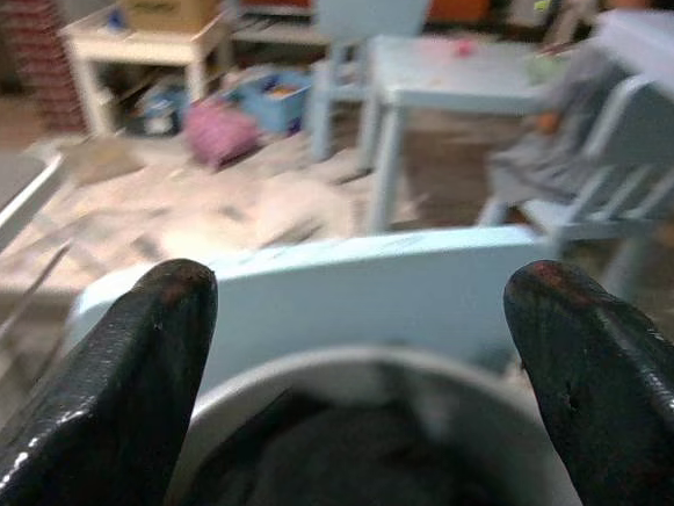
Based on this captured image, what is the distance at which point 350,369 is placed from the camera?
1.146 ft

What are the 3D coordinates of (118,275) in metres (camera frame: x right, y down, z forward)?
(-0.152, 0.016, 0.325)

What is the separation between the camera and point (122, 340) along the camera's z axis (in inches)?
2.61

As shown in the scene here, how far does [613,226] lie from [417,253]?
2.972 feet

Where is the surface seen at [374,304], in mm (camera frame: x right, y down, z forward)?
(29, 41, 372)

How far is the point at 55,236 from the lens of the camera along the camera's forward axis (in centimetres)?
102.7

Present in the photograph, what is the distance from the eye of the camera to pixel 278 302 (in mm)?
350

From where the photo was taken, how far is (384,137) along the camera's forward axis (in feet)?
4.060

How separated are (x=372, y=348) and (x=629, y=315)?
11.21 inches

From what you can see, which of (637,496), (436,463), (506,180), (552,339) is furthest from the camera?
(506,180)

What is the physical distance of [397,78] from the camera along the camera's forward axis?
3.955 feet

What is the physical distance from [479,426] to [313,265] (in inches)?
6.56

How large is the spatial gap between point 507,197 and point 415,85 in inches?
14.44

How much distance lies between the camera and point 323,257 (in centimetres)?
34.2

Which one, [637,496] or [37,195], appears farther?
[37,195]

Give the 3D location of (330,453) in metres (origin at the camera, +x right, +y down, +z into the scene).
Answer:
(-0.005, 0.136, 0.315)

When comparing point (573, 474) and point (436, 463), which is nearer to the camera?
point (573, 474)

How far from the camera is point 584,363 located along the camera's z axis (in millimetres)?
76

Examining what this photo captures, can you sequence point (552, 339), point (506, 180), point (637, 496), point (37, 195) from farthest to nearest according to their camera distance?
point (506, 180)
point (37, 195)
point (552, 339)
point (637, 496)

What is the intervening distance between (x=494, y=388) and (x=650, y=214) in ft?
3.228

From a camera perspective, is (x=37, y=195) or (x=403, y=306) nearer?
(x=403, y=306)

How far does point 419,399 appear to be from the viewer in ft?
1.162

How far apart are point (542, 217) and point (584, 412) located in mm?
1111
